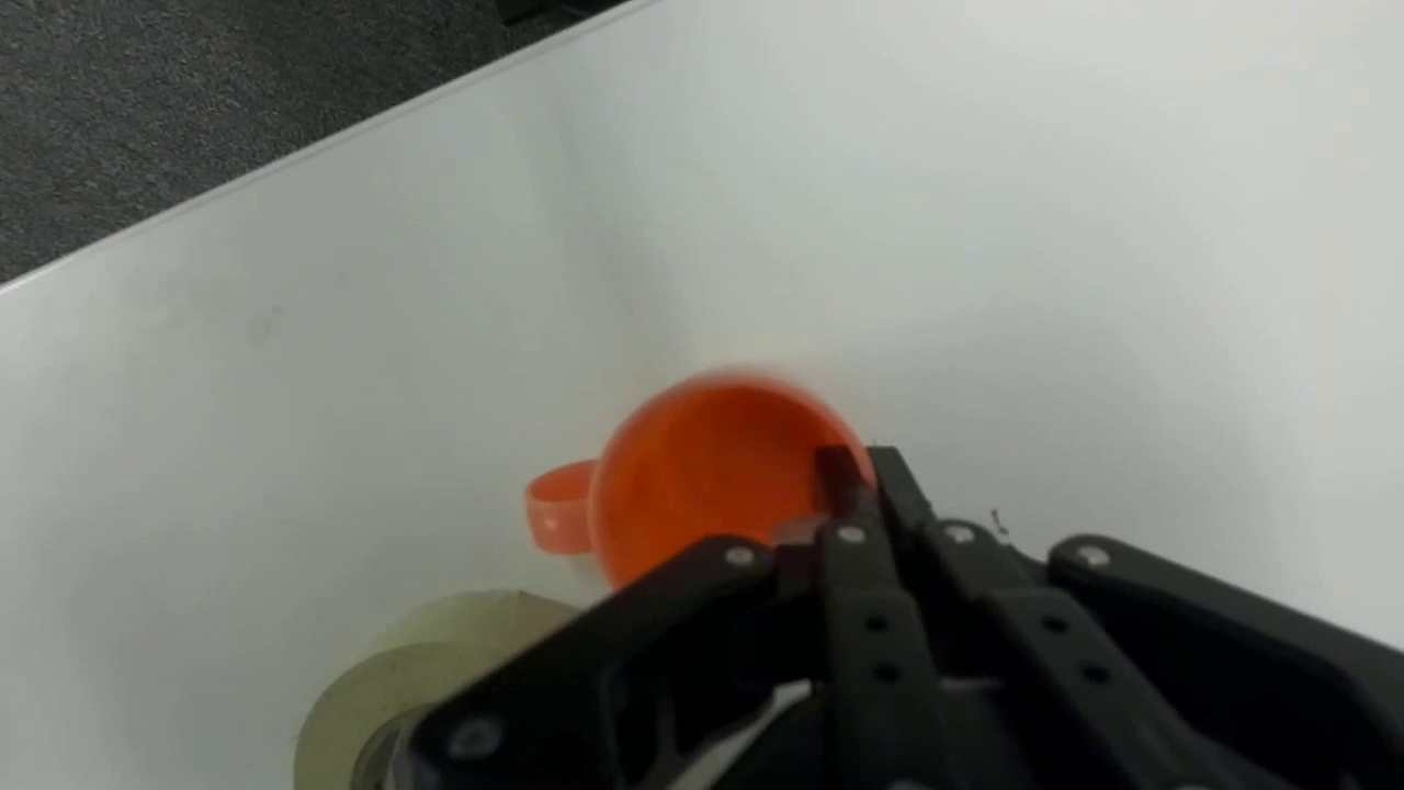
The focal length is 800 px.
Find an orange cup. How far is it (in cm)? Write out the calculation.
Position in the image: (702, 471)
Opposite edges: (529, 518), (850, 429)
Span in pixels = √((850 − 529)² + (518 − 429)²) = 333 px
True span ≈ 7.8 cm
Depth = focal length × true span / span in pixels = 800 × 7.8 / 333 = 18.7 cm
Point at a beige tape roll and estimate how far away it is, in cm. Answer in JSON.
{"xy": [384, 680], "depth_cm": 20.3}
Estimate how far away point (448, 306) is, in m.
0.199
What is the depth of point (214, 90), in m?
1.029
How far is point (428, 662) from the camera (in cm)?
20.1
